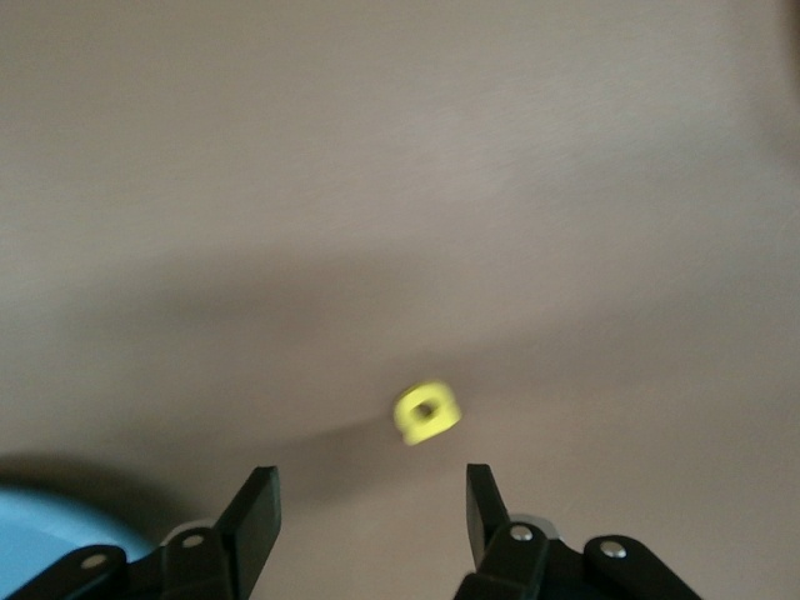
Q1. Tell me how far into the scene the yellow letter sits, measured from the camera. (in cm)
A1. 23.7

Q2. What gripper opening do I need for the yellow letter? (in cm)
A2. 3.2

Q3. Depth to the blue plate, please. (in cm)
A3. 22.5

